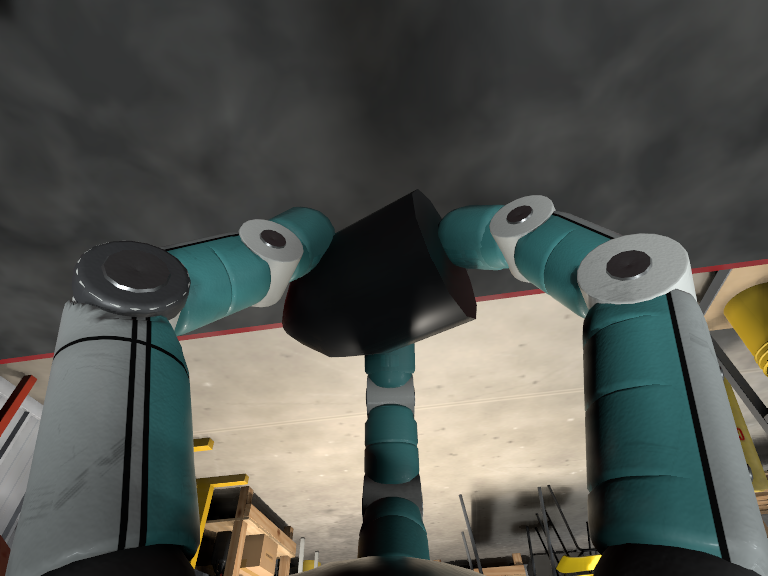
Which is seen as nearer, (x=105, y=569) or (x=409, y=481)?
(x=105, y=569)

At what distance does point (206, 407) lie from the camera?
7.057ft

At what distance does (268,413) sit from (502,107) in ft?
7.412

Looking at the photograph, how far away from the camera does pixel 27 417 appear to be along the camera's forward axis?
6.517ft

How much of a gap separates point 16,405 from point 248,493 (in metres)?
1.567

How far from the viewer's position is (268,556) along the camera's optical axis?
299.6cm

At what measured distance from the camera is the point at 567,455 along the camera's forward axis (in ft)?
9.059

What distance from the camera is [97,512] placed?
0.046 metres

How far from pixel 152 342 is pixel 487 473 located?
3237 mm

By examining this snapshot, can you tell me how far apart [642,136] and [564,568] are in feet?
12.361

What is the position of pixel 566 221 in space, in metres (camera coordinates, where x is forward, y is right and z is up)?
(0.092, 0.041, 0.015)

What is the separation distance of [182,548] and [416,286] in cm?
7.1

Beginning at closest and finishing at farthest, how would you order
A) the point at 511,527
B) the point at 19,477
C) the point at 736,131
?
1. the point at 736,131
2. the point at 19,477
3. the point at 511,527

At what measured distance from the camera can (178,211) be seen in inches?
9.38

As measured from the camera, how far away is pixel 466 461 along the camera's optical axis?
2765mm

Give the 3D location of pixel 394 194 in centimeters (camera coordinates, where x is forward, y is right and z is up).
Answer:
(23.6, 0.6, 5.3)

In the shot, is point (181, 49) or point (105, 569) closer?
point (105, 569)

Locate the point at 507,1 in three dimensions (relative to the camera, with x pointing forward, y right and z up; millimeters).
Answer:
(173, 52, 120)

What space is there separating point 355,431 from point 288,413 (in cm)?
42.1

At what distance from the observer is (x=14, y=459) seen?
1.915m

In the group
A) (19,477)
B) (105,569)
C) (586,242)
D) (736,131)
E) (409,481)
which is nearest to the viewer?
(105,569)

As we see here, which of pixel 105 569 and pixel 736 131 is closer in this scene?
pixel 105 569

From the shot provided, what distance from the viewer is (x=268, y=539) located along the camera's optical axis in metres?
3.034
